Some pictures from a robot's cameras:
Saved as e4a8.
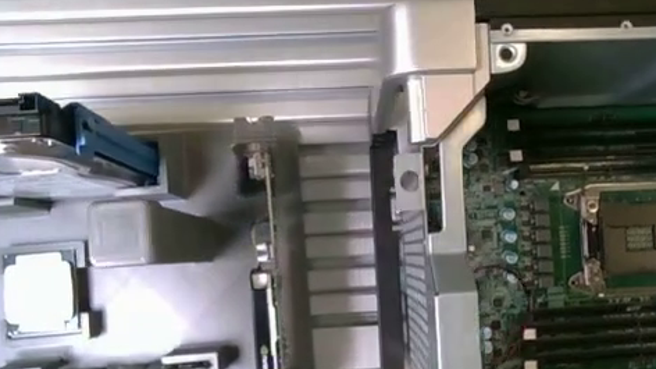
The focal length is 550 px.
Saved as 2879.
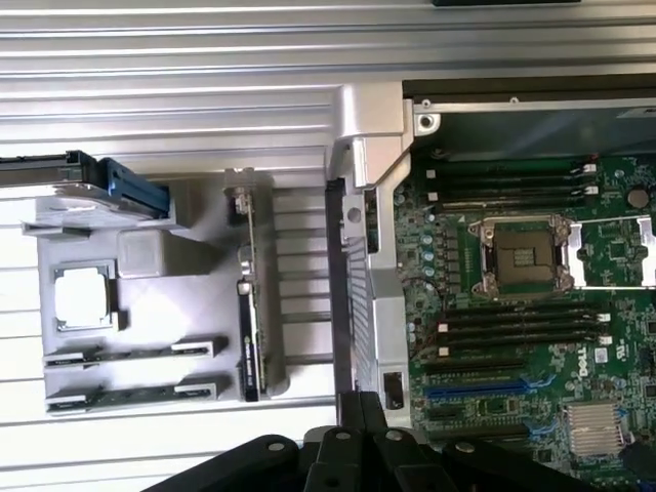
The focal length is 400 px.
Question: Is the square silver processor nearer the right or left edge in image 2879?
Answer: left

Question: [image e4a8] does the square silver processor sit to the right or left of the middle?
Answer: left

